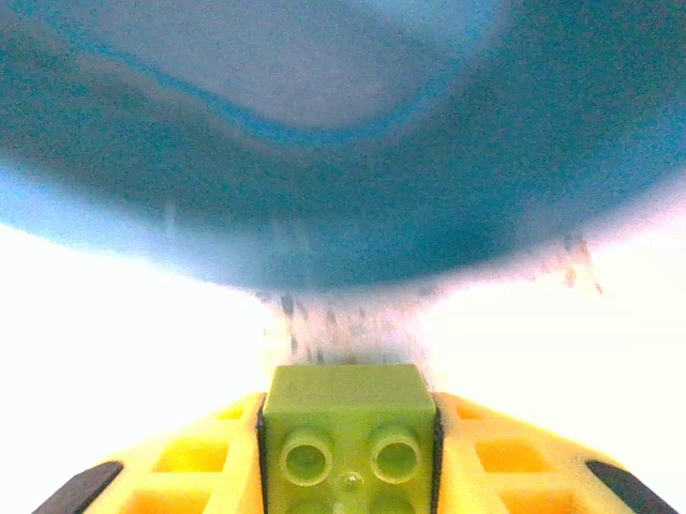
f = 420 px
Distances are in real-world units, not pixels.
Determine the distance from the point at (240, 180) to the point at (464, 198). 0.051 m.
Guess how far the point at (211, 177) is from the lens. 0.093 m.
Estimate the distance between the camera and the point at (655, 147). 0.096 m.
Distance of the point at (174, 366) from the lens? 0.101 m.
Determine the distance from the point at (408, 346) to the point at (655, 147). 0.074 m.
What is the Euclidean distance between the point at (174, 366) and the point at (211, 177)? 0.046 m.
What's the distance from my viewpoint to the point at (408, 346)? 0.104 m.
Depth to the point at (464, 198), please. 0.097 m.
